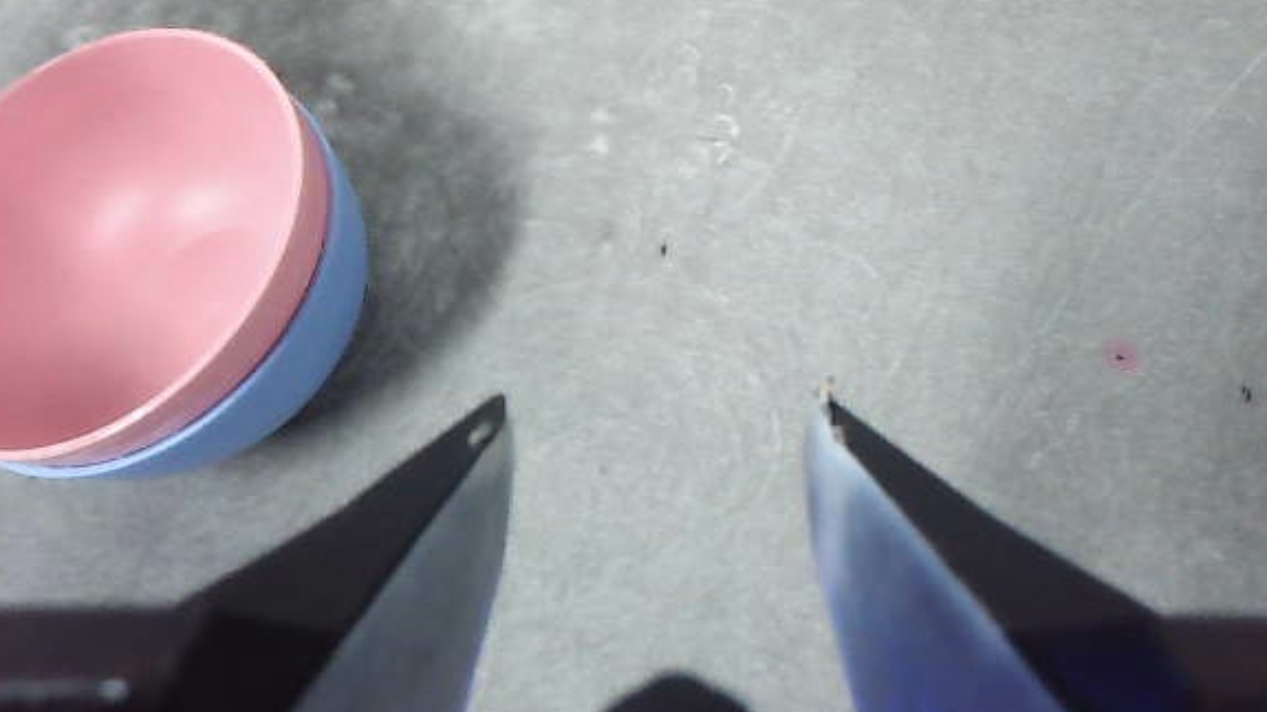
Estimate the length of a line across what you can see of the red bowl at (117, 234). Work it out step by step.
Physical size ≈ 14.8 cm
Opposite edges: (153, 29), (153, 472)
Size in the image = 472 - 29 = 443 px
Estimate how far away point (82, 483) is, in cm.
37.6
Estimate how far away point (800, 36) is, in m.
0.403
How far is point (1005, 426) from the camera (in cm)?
32.1
